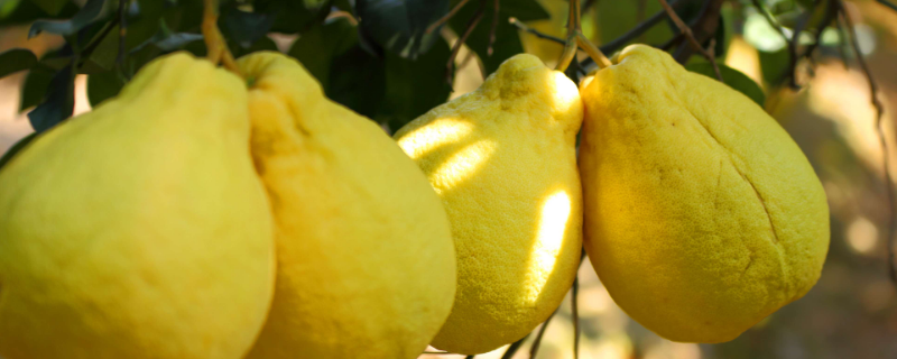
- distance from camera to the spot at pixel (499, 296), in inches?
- Approximately 12.4in.
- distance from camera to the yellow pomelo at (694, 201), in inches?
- Approximately 12.9in.
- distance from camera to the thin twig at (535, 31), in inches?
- Approximately 18.0in.
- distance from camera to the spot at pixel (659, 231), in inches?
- Approximately 13.0in.
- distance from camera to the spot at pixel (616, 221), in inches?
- Approximately 13.2in.
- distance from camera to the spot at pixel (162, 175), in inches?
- Approximately 8.5in.
